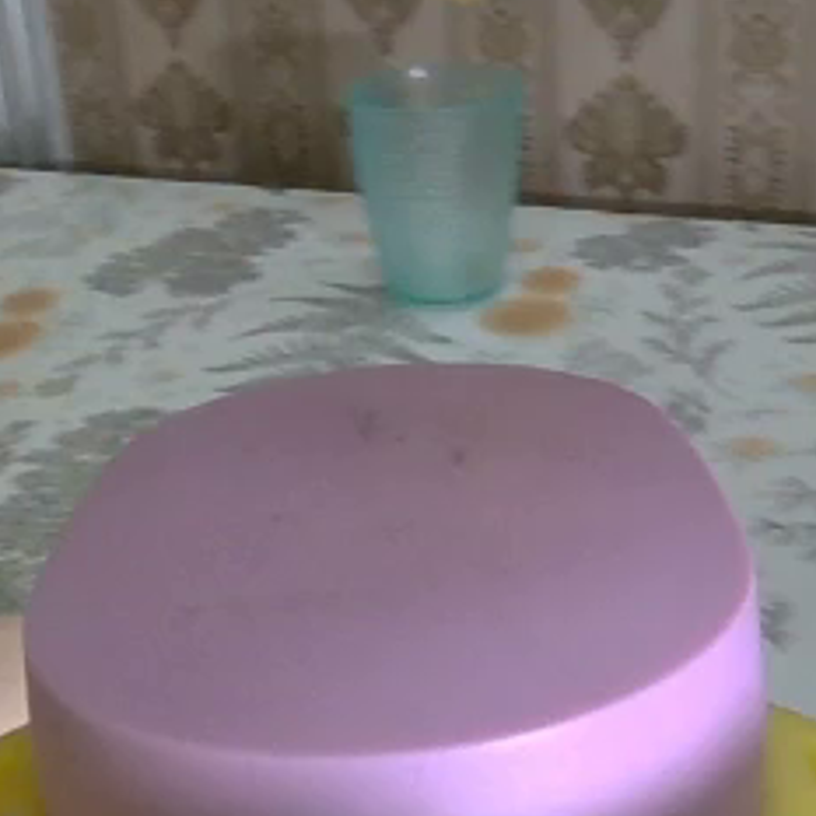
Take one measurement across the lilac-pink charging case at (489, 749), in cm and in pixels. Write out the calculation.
Physical size: about 3.4 cm
Opposite edges: (36, 749), (758, 749)
Size in pixels = 758 - 36 = 722 px
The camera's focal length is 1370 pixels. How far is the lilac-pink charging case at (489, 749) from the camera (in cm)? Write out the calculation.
Depth = focal length * physical size / size in pixels = 1370 * 3.4 / 722 = 6.5 cm
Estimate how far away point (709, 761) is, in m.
0.06
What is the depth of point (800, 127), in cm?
72.0
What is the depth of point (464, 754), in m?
0.06
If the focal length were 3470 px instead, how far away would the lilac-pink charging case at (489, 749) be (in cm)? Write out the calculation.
Depth = focal length * physical size / size in pixels = 3470 * 3.4 / 722 = 16.3 cm
